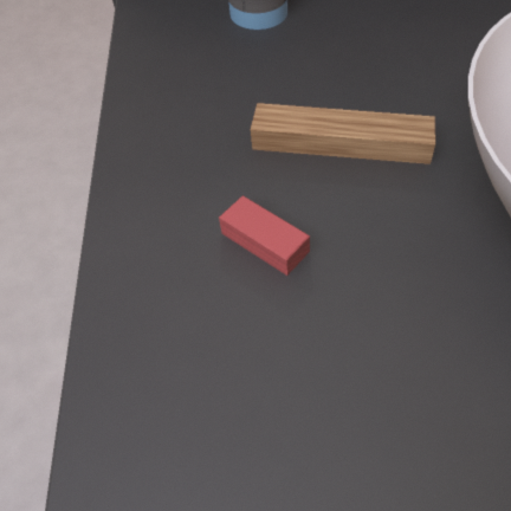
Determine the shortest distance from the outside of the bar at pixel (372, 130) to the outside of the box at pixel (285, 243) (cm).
about 5.8 cm

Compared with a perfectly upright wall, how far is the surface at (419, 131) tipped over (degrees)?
about 90°

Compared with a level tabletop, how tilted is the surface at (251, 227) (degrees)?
about 1°

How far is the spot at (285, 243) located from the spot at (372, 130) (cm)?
about 11.1 cm

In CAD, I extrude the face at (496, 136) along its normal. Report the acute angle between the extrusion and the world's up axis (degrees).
about 57°

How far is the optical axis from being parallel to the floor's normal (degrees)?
about 36°

